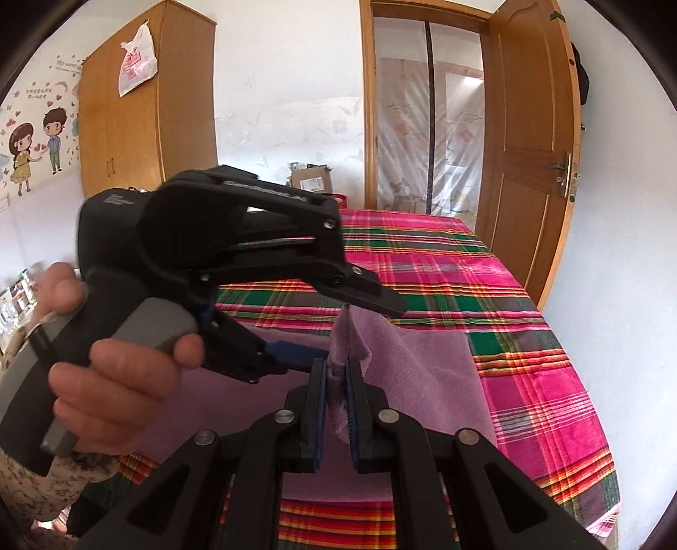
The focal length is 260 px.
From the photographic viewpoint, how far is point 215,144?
1348 mm

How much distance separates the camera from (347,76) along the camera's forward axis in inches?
42.62

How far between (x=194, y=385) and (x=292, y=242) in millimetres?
172

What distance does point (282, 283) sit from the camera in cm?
36.9

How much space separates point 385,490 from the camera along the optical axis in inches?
5.12

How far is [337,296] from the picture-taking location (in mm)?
126

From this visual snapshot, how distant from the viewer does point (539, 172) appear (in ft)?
2.536

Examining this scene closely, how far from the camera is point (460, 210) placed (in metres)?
1.707

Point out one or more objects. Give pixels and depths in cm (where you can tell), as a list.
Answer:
- purple garment [427,372]
- plaid bedspread [465,271]: 38.1 cm

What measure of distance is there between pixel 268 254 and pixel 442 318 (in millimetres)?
239

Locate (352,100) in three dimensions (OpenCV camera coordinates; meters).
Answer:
(0.093, -1.122, 1.166)

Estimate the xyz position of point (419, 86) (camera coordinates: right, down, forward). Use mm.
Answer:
(564, -1422, 1255)

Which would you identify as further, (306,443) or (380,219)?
(380,219)

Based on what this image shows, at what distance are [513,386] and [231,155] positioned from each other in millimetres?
1781

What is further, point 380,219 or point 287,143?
point 287,143

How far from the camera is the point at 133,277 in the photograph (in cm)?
8.6

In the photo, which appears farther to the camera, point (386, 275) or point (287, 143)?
point (287, 143)

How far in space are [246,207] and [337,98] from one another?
154.2 centimetres
